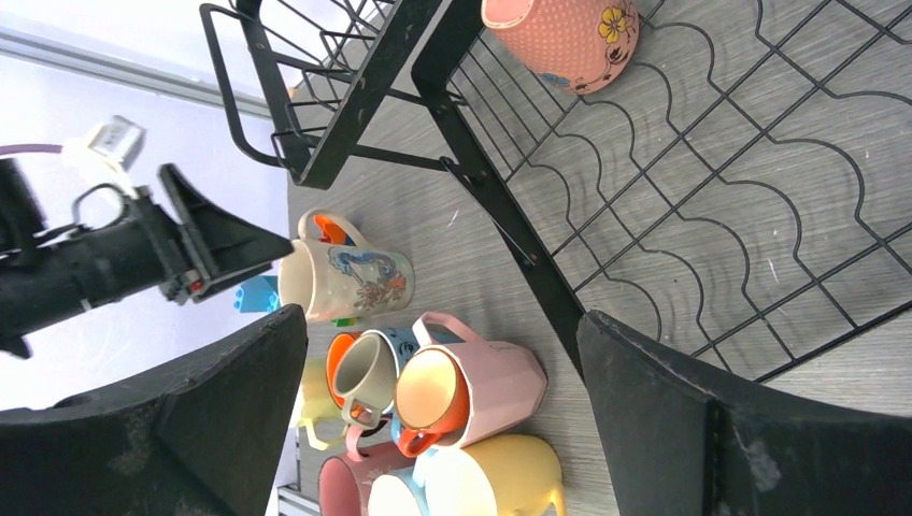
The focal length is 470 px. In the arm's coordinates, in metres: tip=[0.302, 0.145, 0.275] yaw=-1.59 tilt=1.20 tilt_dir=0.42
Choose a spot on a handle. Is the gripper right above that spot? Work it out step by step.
Handle: at (431, 317)
Going straight down, the gripper lands at: (717, 320)
Gap right in the image ≈ -0.213 m
Gap up in the image ≈ 0.004 m
Image right, in the arm's axes = (cos(yaw), sin(yaw)) = (cos(-1.59), sin(-1.59)) = (-0.019, -1.000)
Image up, in the arm's axes = (-sin(yaw), cos(yaw)) = (1.000, -0.019)
Move = gap right × image right + gap up × image up = -0.213 × (-0.019, -1.000) + 0.004 × (1.000, -0.019) = (0.008, 0.213) m
New position = tip + move = (0.302, 0.145) + (0.008, 0.213) = (0.310, 0.358) m
Distance to move = √(0.008² + 0.213²) = 0.213 m
Lined up (within 0.02 m)? 0.213 ≥ 0.02, so no
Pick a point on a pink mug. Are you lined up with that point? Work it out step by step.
Pink mug: at (350, 470)
Going straight down, the gripper lands at: (717, 320)
Gap right in the image ≈ -0.304 m
Gap up in the image ≈ -0.145 m
Image right, in the arm's axes = (cos(yaw), sin(yaw)) = (cos(-1.59), sin(-1.59)) = (-0.019, -1.000)
Image up, in the arm's axes = (-sin(yaw), cos(yaw)) = (1.000, -0.019)
Move = gap right × image right + gap up × image up = -0.304 × (-0.019, -1.000) + (-0.145) × (1.000, -0.019) = (-0.139, 0.307) m
New position = tip + move = (0.302, 0.145) + (-0.139, 0.307) = (0.163, 0.452) m
Distance to move = √((-0.139)² + 0.307²) = 0.337 m
Lined up (within 0.02 m)? 0.337 ≥ 0.02, so no
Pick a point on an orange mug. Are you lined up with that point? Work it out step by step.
Orange mug: at (431, 387)
Going straight down, the gripper lands at: (717, 320)
Gap right in the image ≈ -0.170 m
Gap up in the image ≈ -0.051 m
Image right, in the arm's axes = (cos(yaw), sin(yaw)) = (cos(-1.59), sin(-1.59)) = (-0.019, -1.000)
Image up, in the arm's axes = (-sin(yaw), cos(yaw)) = (1.000, -0.019)
Move = gap right × image right + gap up × image up = -0.170 × (-0.019, -1.000) + (-0.051) × (1.000, -0.019) = (-0.048, 0.171) m
New position = tip + move = (0.302, 0.145) + (-0.048, 0.171) = (0.254, 0.316) m
Distance to move = √((-0.048)² + 0.171²) = 0.178 m
Lined up (within 0.02 m)? 0.178 ≥ 0.02, so no
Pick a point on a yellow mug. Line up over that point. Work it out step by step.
Yellow mug: at (498, 477)
Going straight down, the gripper lands at: (717, 320)
Gap right in the image ≈ -0.133 m
Gap up in the image ≈ -0.118 m
Image right, in the arm's axes = (cos(yaw), sin(yaw)) = (cos(-1.59), sin(-1.59)) = (-0.019, -1.000)
Image up, in the arm's axes = (-sin(yaw), cos(yaw)) = (1.000, -0.019)
Move = gap right × image right + gap up × image up = -0.133 × (-0.019, -1.000) + (-0.118) × (1.000, -0.019) = (-0.115, 0.135) m
New position = tip + move = (0.302, 0.145) + (-0.115, 0.135) = (0.187, 0.280) m
Distance to move = √((-0.115)² + 0.135²) = 0.177 m
Lined up before moving (within 0.02 m)? 0.177 ≥ 0.02, so no
